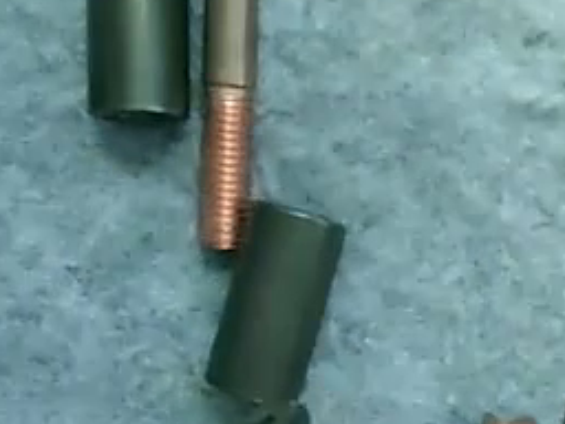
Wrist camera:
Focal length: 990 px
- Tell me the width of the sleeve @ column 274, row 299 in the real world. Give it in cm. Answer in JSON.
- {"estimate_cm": 1.6}
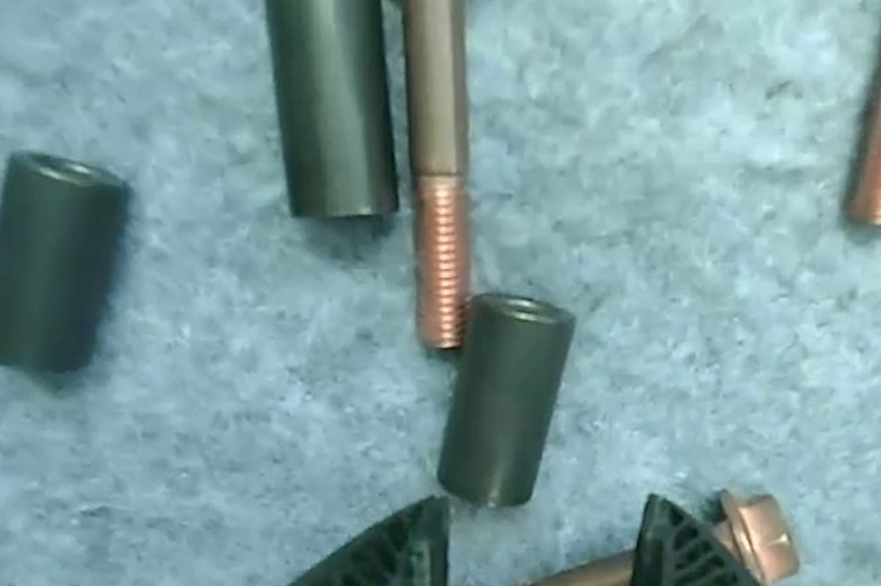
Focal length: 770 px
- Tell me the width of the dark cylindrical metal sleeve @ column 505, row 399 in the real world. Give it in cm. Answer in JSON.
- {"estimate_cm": 1.7}
